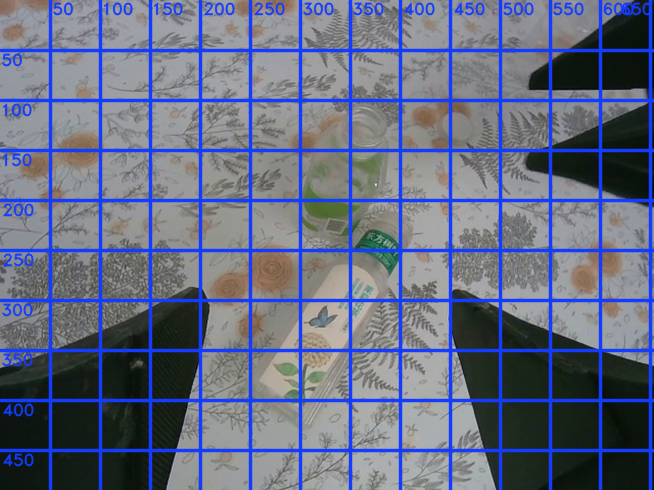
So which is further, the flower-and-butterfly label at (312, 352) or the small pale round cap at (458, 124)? small pale round cap
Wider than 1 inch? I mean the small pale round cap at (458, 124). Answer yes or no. yes
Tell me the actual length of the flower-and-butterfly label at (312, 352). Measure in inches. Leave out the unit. 5
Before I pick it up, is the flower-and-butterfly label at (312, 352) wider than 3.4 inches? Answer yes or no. no
